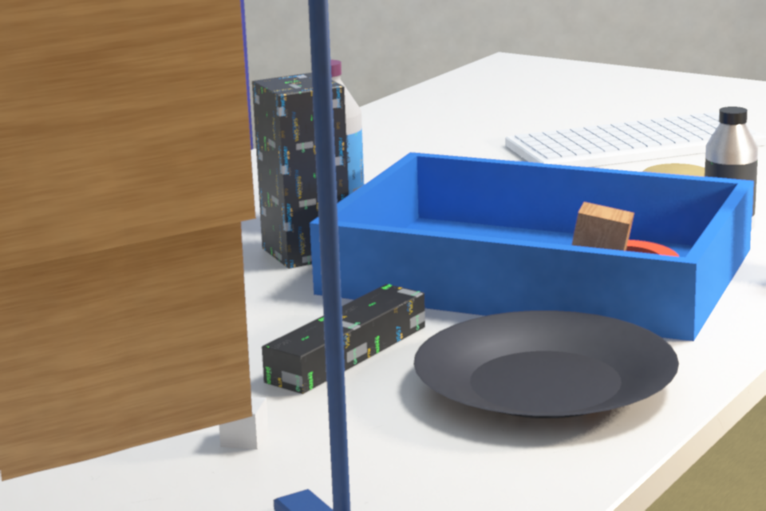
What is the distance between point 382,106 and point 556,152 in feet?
1.25

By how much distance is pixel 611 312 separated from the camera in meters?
1.50

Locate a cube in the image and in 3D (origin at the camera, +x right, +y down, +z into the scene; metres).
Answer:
(602,227), at (0.210, -0.026, 1.565)

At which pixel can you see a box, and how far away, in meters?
(292, 163), 1.659 meters

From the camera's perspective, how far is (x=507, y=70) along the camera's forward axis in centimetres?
249.4

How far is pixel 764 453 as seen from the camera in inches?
123.17

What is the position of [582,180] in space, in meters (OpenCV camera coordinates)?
(0.211, -0.080, 1.736)

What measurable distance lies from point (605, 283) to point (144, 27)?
25.97 inches

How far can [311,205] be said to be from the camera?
168.3 cm

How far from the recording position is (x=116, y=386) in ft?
3.39

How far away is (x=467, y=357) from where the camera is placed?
4.720ft

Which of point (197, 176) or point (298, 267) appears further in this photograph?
point (298, 267)

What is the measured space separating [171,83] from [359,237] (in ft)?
2.05

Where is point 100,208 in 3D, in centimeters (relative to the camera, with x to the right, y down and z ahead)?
(-16.7, -2.8, 96.7)

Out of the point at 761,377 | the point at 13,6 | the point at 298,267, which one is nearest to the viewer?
the point at 13,6

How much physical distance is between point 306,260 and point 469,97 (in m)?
0.71

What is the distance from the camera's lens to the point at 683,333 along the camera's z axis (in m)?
1.48

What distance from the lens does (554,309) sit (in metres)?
1.52

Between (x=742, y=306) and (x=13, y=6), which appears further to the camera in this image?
(x=742, y=306)
